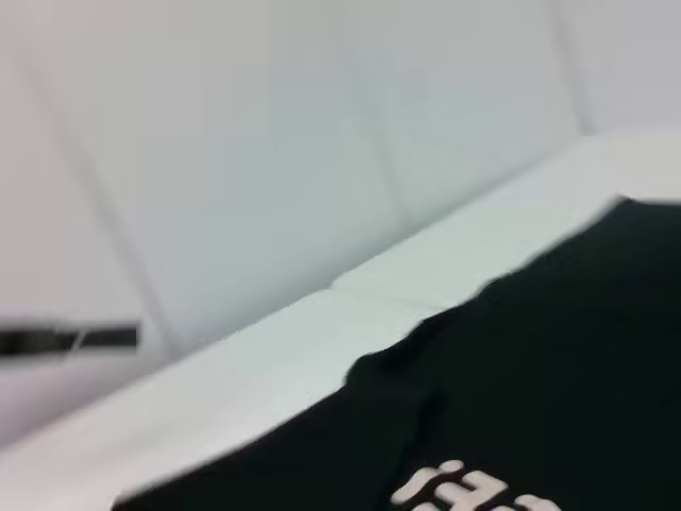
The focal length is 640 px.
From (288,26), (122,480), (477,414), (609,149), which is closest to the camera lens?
(477,414)

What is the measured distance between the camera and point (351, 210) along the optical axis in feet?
3.06

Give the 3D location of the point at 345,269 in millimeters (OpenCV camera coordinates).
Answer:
(-2, 18, 939)

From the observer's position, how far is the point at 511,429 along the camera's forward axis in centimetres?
43.2

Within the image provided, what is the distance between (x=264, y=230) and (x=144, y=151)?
0.18 m

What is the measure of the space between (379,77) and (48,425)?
0.62 m

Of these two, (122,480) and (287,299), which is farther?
(287,299)

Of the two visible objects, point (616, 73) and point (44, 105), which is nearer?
point (44, 105)

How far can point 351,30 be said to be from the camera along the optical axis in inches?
35.26

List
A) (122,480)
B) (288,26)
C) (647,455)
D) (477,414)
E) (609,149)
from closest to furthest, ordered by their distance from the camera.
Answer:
1. (647,455)
2. (477,414)
3. (122,480)
4. (288,26)
5. (609,149)

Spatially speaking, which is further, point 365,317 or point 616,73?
point 616,73

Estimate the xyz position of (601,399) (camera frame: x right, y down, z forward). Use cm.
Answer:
(16.9, 9.4, 43.1)

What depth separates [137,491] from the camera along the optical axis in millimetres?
496

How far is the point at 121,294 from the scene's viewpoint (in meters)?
0.80

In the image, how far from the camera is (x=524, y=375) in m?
0.49

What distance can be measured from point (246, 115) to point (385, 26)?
0.814ft

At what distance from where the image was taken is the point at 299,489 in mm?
440

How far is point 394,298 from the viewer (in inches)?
29.09

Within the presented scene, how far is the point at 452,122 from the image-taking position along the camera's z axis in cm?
99.6

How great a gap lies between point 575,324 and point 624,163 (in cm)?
45.8

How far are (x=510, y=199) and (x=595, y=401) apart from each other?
54.6 centimetres

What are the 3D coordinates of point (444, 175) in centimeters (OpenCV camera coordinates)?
(15.1, -12.8, 100.1)

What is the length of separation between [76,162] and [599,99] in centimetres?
80.2
